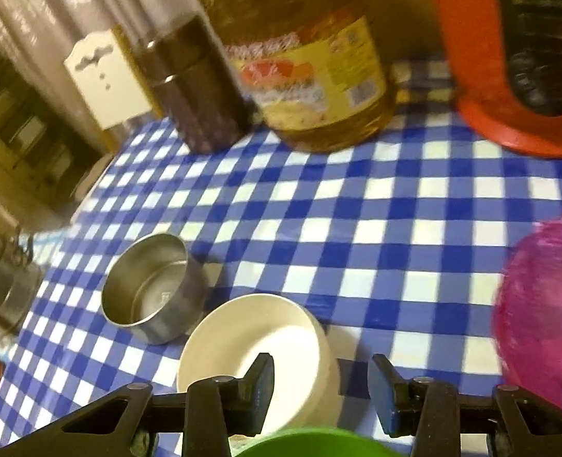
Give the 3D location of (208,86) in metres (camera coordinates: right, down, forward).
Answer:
(-0.102, -0.195, 0.501)

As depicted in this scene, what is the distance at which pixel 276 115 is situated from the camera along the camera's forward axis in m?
0.428

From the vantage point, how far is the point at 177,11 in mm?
1400

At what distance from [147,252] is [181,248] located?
0.158 feet

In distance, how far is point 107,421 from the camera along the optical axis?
7.6 centimetres

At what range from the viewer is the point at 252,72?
0.388 metres

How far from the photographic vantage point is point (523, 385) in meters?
0.168

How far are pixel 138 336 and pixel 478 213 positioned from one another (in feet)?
1.137

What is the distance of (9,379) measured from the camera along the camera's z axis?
0.435m

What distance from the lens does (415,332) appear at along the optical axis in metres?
0.270

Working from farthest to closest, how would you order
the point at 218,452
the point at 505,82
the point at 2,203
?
the point at 2,203 > the point at 505,82 > the point at 218,452

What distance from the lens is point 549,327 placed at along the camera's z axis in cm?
21.1

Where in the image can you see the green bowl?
(320,445)

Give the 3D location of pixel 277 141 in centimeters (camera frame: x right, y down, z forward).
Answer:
(-0.6, -11.7, 51.4)

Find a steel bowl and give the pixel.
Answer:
(155,295)

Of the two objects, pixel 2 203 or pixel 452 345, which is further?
pixel 2 203

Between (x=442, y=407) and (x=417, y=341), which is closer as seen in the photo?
(x=442, y=407)

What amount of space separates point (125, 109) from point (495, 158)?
1474 mm

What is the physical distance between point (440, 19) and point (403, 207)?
0.198 meters
